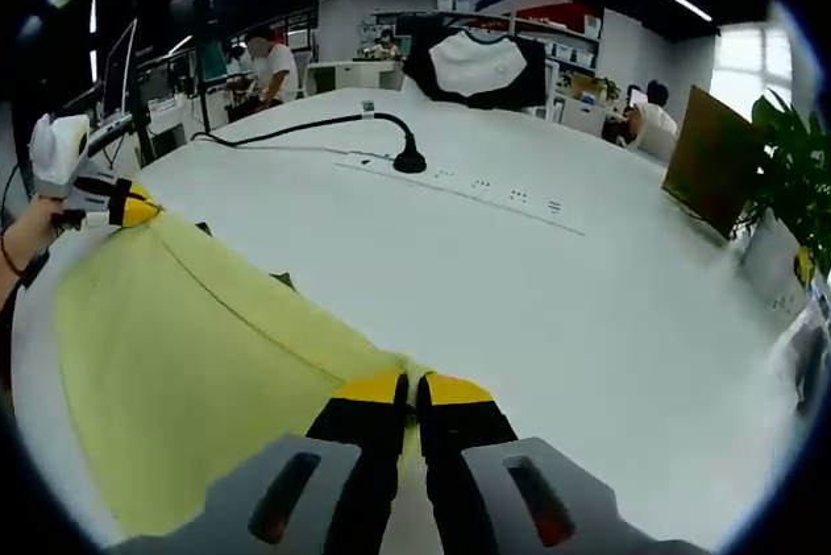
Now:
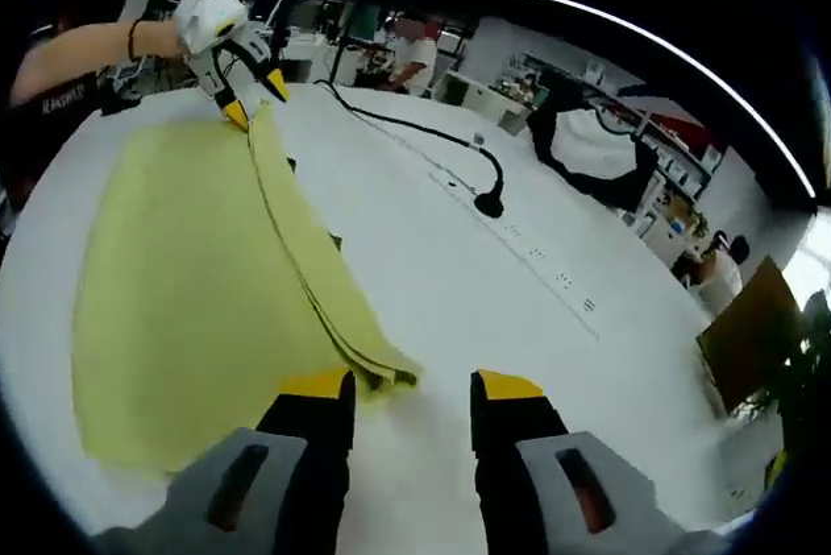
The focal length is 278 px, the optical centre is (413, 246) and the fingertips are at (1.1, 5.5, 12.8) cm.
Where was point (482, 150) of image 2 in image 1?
[377, 115]
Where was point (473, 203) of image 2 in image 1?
[393, 168]
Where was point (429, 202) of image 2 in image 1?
[351, 189]
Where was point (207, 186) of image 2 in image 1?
[138, 297]
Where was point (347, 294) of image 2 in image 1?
[311, 322]
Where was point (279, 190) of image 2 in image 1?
[202, 259]
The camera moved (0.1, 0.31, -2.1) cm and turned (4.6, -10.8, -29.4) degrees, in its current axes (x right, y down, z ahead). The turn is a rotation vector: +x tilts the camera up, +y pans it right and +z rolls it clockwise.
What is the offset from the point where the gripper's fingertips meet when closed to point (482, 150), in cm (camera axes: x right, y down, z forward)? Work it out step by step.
Same point in image 1: (377, 115)
Lens distortion: small
Corrected for the turn = (377, 115) rotated by (-4.6, 10.8, 29.4) degrees = (490, 151)
Disparity in x = 490 − 482 = 8 px, too small to triangulate
Depth by eye ≈ 31.4 cm
Right of the camera ≈ 8.3 cm
Down from the camera ≈ -11.5 cm
Offset = (right, down, depth) − fingertips = (8.3, -11.5, 31.4) − (1.1, 5.5, 12.8) = (7.2, -17.0, 18.6) cm
Would the fingertips close on that exact spot? no
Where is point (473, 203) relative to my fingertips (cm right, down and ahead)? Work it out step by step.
Same point in image 1: (393, 168)
Lens distortion: small
Corrected for the turn = (393, 168) rotated by (-4.6, 10.8, 29.4) degrees = (479, 203)
Disparity in x = 479 − 473 = 6 px, too small to triangulate
Depth by eye ≈ 33.4 cm
Right of the camera ≈ 7.3 cm
Down from the camera ≈ -5.3 cm
Offset = (right, down, depth) − fingertips = (7.3, -5.3, 33.4) − (1.1, 5.5, 12.8) = (6.2, -10.8, 20.6) cm
Would the fingertips close on that exact spot? no
